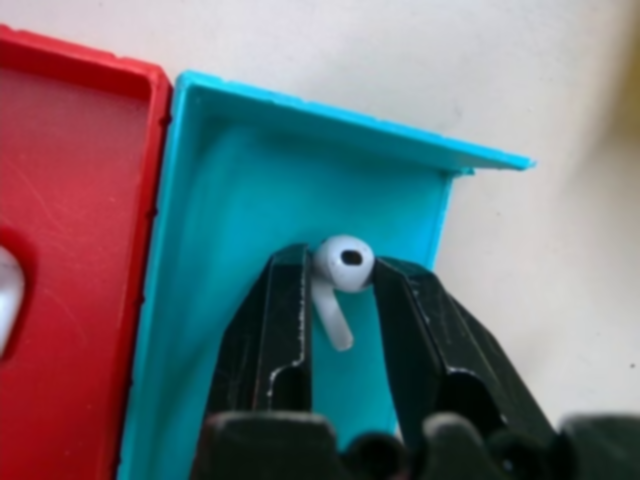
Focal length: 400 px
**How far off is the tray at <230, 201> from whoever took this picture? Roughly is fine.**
Around 100 mm.

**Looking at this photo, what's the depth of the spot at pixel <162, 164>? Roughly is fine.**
73 mm.

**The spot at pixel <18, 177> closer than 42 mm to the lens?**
No.

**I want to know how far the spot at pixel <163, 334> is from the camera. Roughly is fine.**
About 94 mm.

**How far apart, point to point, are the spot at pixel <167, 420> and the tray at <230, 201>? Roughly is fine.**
They're about 60 mm apart.

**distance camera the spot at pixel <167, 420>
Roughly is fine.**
I'd say 103 mm.

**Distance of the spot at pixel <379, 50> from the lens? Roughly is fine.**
Around 103 mm.

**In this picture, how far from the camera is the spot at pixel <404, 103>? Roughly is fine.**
It's roughly 106 mm from the lens.

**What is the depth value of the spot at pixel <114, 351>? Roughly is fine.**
The depth is 92 mm.

